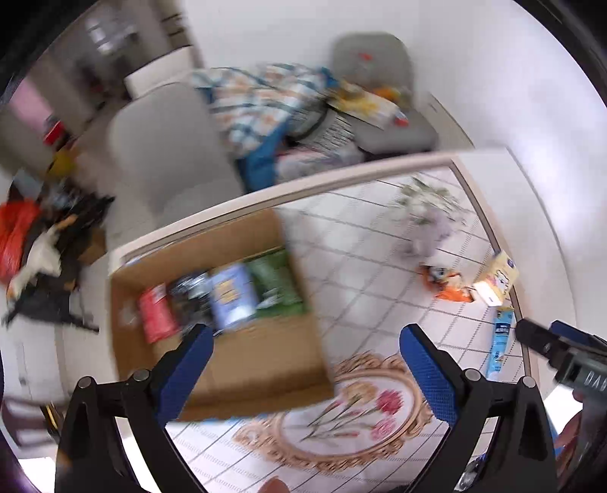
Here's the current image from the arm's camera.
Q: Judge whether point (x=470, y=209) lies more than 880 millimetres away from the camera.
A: No.
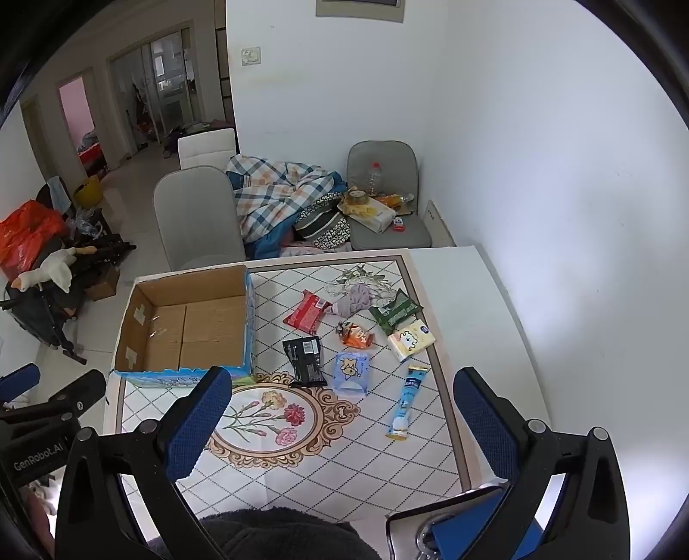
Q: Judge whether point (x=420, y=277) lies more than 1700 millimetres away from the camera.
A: No.
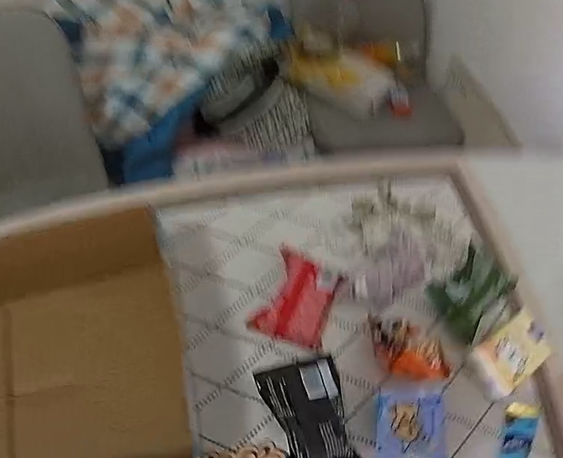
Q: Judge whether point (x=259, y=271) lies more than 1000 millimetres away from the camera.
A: No.
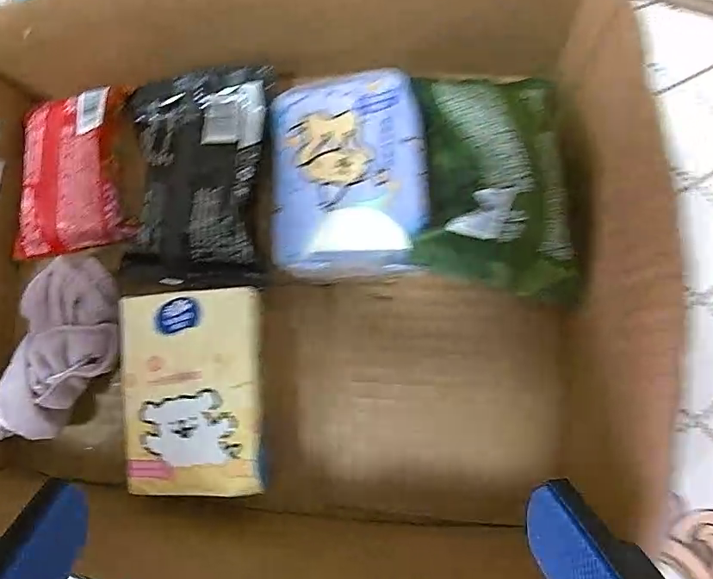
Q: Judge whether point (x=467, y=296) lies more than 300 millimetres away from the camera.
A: No.
